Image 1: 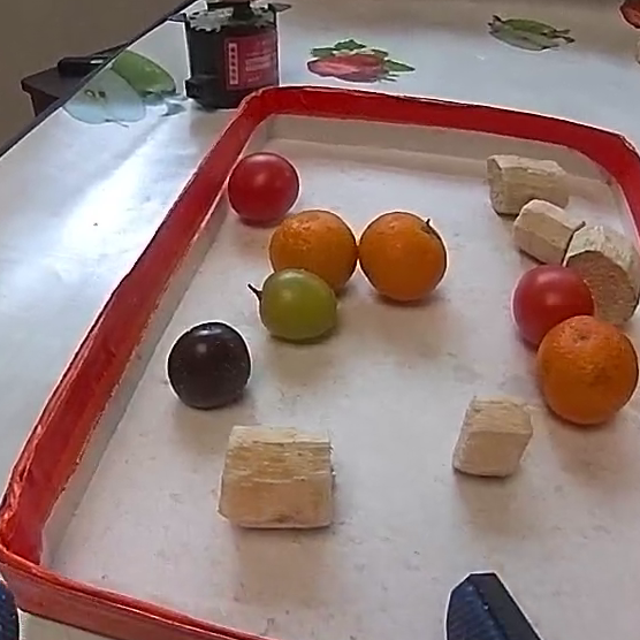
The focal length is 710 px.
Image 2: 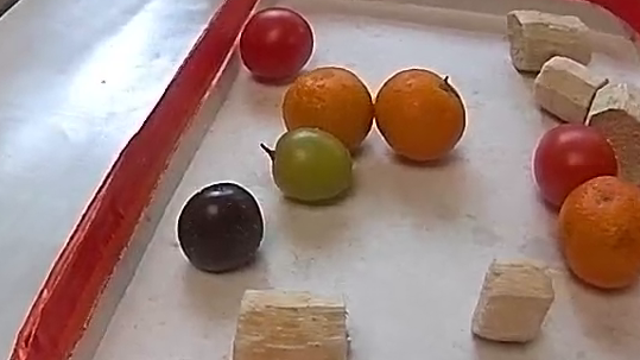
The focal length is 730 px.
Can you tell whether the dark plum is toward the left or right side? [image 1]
Left
